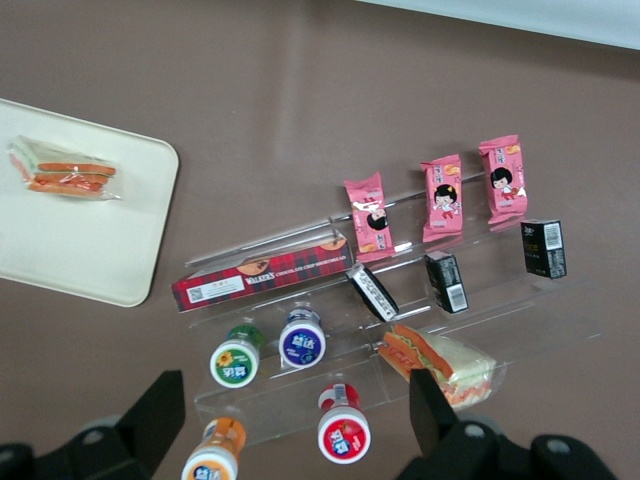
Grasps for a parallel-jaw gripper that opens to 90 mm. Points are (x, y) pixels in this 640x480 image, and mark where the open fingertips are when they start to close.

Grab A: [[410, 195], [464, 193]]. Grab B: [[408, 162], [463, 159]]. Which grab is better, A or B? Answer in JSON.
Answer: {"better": "A", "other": "off_balance"}

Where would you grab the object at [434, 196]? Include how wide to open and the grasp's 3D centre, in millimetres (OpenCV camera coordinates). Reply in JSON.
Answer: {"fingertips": [[411, 207], [464, 193]], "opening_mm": 84, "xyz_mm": [171, -60, 577]}

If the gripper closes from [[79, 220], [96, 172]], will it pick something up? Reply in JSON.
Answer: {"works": false, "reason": "misses"}

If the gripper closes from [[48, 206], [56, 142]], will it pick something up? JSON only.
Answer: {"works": true}

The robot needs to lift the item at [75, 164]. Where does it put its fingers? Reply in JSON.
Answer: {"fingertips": [[36, 198], [55, 147]]}

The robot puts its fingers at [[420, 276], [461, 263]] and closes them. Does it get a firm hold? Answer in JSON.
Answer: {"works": true}

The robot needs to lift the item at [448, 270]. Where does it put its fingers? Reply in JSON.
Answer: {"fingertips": [[420, 281], [467, 280]]}

